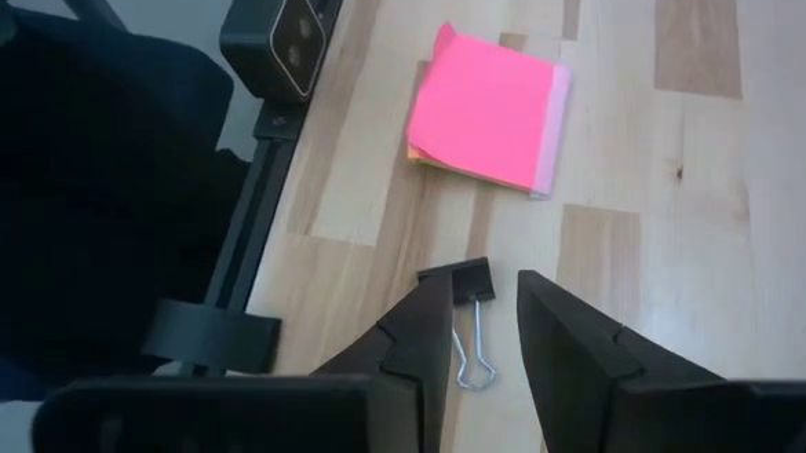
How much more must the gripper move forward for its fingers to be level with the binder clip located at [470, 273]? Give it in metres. About 0.084m.
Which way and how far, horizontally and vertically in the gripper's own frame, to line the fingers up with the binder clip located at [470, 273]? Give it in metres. 0.002m to the right, 0.042m down.
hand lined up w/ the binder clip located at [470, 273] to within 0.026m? No.
